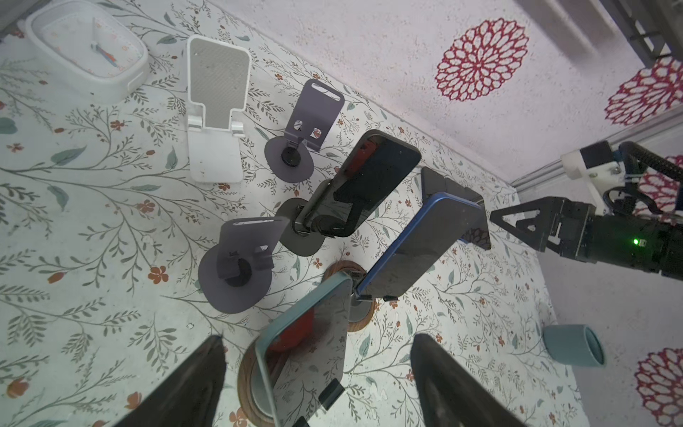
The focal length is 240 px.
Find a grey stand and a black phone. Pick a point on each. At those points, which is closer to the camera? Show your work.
Grey stand: at (318, 105), depth ≈ 31.8 cm
Black phone: at (382, 159), depth ≈ 23.1 cm
Compare the depths: 23.1 < 31.8
Answer: black phone
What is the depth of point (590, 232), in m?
0.28
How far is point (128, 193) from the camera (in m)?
0.27
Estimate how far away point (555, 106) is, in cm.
58.8
